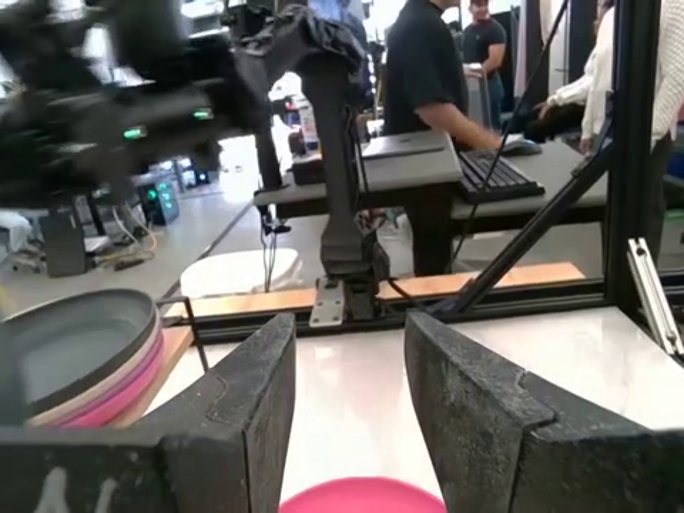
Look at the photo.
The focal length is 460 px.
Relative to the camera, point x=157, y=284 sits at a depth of 314.0 cm.
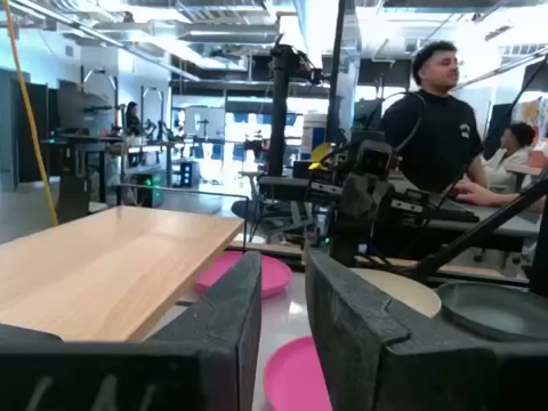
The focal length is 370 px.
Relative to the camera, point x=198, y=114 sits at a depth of 460.4 cm.
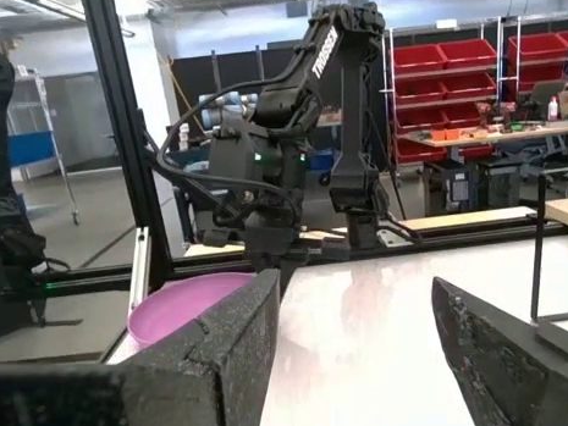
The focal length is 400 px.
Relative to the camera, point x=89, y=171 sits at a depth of 445.6 cm.
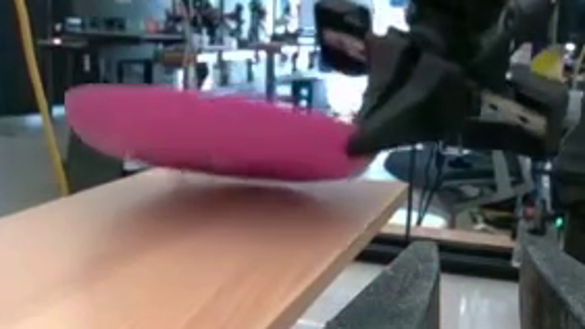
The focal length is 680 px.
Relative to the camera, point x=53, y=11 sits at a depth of 419.0 cm.
